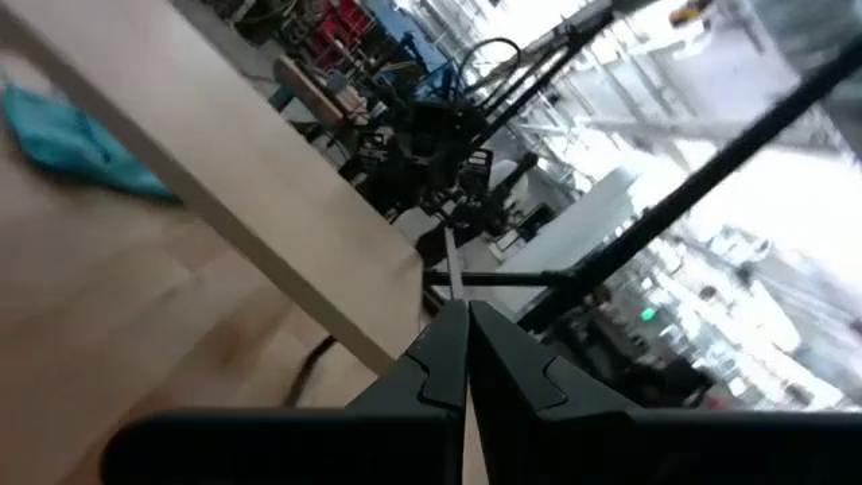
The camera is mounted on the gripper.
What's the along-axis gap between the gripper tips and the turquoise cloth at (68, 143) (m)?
Only counting the approach direction, the turquoise cloth at (68, 143) is forward of the fingertip plane by 0.248 m.
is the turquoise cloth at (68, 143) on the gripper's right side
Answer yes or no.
No
